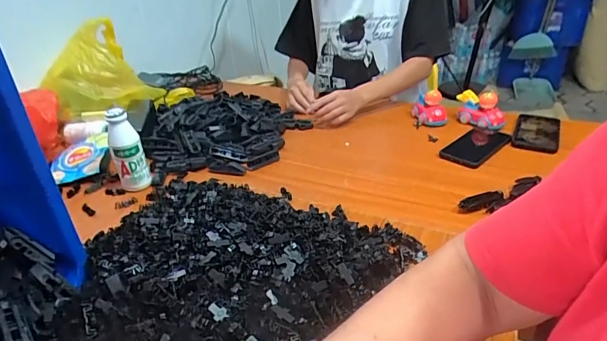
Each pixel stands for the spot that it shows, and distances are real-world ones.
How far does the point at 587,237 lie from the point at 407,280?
0.444ft

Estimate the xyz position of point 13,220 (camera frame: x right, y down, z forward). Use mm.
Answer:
(-353, 61, 485)

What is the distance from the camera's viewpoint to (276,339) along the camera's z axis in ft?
1.27

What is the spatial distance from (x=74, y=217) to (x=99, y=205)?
4.3 centimetres

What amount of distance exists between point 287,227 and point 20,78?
174.5 cm

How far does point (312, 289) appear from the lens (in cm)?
42.9

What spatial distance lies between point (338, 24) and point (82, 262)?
955 mm

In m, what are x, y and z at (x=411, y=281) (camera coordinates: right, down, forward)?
(0.089, 0.091, 0.328)

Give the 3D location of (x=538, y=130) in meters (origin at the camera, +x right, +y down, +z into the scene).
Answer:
(0.500, -0.085, 0.850)

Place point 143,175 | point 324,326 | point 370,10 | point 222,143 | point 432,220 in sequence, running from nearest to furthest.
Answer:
point 324,326
point 432,220
point 143,175
point 222,143
point 370,10

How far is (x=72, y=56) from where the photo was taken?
0.91m

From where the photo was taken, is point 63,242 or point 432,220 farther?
point 432,220

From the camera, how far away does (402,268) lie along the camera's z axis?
1.687 ft

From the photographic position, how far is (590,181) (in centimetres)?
23.8

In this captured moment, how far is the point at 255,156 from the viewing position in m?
0.80

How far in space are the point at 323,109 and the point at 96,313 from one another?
2.060ft

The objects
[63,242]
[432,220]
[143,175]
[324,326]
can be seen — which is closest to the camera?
[324,326]

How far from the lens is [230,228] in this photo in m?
0.52

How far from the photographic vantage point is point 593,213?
23.1 cm

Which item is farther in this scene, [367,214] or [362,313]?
[367,214]

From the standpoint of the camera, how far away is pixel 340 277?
447 millimetres

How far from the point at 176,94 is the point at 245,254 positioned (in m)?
0.71

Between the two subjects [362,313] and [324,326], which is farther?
[324,326]
